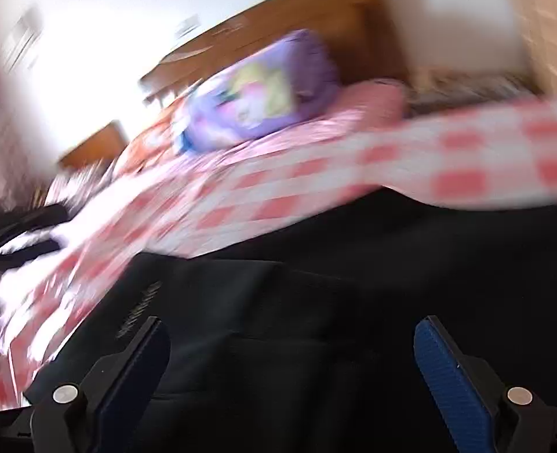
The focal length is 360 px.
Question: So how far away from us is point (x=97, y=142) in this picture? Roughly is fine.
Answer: About 3.0 metres.

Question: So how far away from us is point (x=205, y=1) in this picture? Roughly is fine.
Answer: About 1.8 metres.

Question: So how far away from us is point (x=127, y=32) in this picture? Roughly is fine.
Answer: About 2.2 metres.

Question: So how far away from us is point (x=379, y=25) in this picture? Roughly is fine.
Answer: About 1.4 metres.

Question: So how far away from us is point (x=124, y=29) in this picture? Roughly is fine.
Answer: About 2.2 metres.

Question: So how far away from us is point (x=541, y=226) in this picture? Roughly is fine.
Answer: About 0.2 metres.

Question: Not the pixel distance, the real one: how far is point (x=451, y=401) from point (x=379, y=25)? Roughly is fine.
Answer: About 1.7 metres.

